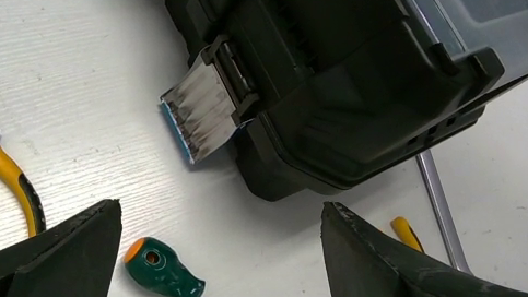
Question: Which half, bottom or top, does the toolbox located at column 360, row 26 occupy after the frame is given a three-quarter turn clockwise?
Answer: top

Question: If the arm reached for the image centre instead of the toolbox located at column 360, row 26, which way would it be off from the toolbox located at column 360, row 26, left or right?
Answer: left

